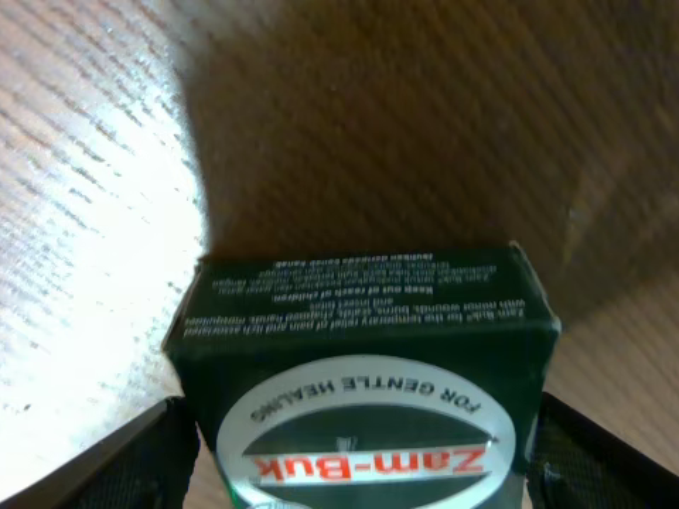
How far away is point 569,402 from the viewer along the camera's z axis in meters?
0.117

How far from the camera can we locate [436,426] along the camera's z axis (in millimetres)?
79

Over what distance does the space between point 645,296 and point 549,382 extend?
3.1 centimetres

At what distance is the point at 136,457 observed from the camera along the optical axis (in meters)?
0.074

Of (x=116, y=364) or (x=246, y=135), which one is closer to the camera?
(x=246, y=135)

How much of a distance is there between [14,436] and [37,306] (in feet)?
0.162

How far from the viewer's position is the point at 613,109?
7.7 centimetres

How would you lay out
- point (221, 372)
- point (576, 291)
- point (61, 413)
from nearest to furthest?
point (221, 372) → point (576, 291) → point (61, 413)

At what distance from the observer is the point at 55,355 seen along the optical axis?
0.354ft

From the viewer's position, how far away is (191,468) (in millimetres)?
99

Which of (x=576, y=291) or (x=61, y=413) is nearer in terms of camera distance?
(x=576, y=291)

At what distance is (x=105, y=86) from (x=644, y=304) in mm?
115

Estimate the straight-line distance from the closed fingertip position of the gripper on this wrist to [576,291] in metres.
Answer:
0.056

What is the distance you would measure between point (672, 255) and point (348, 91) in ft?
0.244

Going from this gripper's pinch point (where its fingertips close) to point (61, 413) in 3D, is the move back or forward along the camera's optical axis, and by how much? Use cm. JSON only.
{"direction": "forward", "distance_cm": 2.4}

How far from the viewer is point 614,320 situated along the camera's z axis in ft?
0.334

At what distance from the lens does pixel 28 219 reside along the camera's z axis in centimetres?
8.9

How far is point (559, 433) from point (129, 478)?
0.237 feet

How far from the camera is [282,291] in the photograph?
8.4 centimetres

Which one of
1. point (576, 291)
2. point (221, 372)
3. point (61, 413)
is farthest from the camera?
point (61, 413)

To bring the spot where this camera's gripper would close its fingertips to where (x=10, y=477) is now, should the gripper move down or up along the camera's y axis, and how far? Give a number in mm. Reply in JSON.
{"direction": "down", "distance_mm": 31}

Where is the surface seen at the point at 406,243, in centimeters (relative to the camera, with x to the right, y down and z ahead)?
(1.3, -0.2, 9.1)

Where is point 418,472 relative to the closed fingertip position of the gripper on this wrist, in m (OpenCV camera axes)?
(0.014, 0.007, -0.010)

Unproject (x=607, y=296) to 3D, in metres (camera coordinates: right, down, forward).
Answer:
(0.058, 0.009, 0.098)

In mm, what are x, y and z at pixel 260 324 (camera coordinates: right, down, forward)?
(-13, 12, 77)

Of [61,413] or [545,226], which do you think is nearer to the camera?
[545,226]
